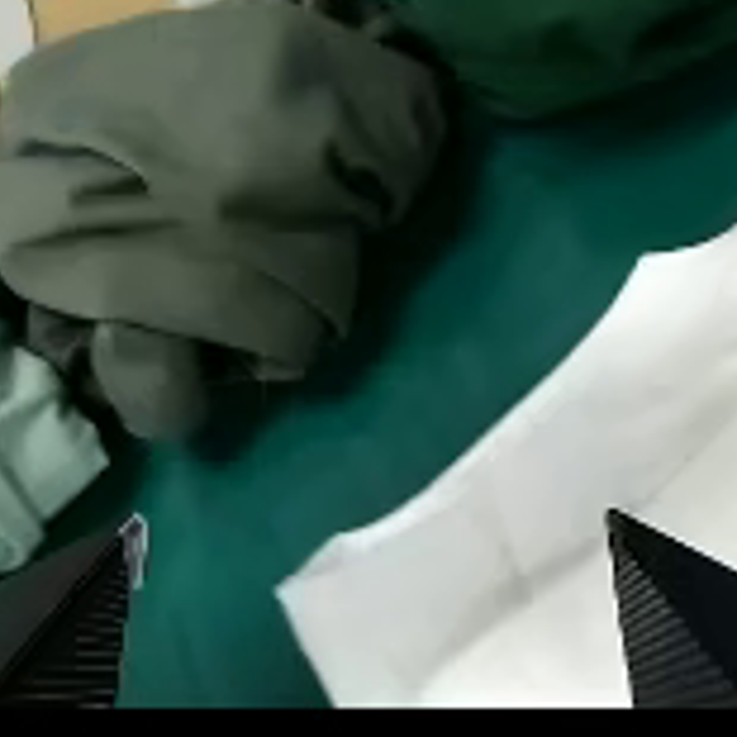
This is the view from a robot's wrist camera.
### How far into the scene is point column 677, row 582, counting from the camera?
5.6 inches.

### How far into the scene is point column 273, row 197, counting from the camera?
14.1 inches.

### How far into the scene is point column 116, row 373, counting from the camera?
14.1 inches.

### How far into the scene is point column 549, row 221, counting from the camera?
14.8 inches.

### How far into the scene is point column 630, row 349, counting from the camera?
13.1 inches.

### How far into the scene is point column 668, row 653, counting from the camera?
5.7 inches.

